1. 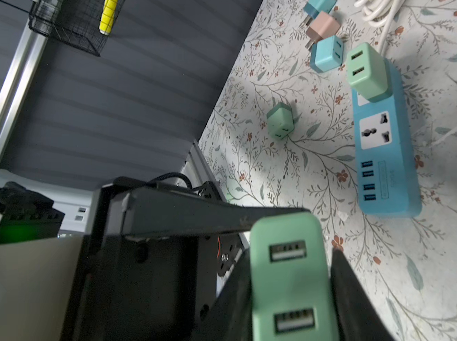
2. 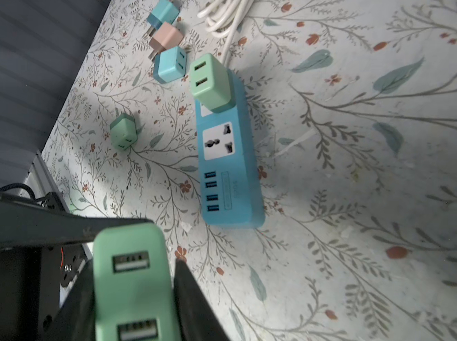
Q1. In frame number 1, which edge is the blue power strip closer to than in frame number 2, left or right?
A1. Right.

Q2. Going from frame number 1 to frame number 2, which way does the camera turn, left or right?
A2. Right.

